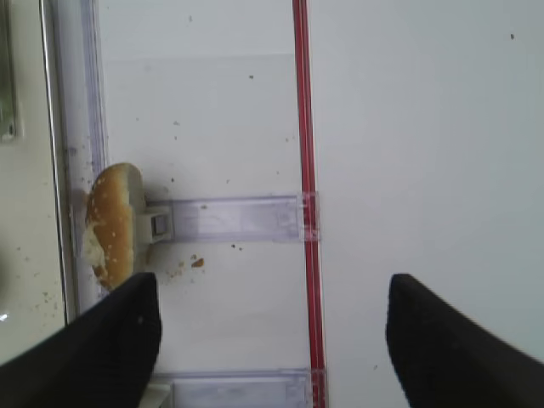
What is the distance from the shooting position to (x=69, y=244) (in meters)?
0.33

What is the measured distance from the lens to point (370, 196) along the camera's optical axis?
317 mm

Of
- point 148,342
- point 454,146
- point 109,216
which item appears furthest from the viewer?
point 454,146

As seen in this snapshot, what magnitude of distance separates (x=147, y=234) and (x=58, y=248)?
10.1cm

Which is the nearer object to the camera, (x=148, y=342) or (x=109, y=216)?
(x=148, y=342)

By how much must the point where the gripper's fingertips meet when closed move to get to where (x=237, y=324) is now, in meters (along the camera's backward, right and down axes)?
(-0.208, -0.029, 0.072)

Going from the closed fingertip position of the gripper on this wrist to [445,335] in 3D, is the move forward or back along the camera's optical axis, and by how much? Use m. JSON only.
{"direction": "back", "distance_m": 0.034}

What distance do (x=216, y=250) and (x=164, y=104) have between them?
0.397ft

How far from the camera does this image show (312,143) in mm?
318

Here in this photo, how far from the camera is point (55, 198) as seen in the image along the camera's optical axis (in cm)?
32.4

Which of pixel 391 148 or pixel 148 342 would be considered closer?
pixel 148 342

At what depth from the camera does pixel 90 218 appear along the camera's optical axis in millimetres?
251

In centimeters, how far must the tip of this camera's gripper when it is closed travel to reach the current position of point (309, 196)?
20.4

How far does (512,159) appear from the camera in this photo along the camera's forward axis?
30.9 centimetres

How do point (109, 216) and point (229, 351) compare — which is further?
point (229, 351)

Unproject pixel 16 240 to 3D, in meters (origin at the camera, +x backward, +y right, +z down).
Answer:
(-0.334, -0.206, 0.040)

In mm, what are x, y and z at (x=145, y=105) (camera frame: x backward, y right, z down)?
(-324, -100, -67)

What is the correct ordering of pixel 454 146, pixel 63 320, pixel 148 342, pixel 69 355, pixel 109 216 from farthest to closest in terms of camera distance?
pixel 63 320
pixel 454 146
pixel 109 216
pixel 148 342
pixel 69 355

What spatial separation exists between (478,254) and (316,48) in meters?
0.20

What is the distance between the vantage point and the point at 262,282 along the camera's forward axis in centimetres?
32.5

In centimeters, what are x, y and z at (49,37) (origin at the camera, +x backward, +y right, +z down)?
(-31.7, -17.0, -11.6)

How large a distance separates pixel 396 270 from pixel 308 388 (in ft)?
0.38

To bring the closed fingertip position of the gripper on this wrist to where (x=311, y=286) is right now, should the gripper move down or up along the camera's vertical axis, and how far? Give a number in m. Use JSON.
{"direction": "down", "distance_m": 0.041}

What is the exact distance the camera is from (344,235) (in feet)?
1.05

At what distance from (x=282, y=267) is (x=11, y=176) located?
0.23 meters

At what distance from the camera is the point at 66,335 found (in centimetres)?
8.5

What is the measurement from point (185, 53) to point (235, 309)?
0.20 metres
